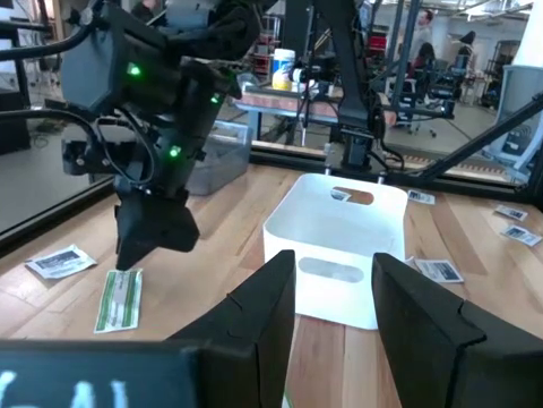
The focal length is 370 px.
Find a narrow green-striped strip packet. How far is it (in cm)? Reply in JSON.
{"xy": [118, 316], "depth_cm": 32.6}
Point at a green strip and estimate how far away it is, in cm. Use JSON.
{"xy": [110, 273], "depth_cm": 38.0}
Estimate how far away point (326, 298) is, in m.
0.335
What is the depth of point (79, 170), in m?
0.312
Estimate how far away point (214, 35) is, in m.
0.302
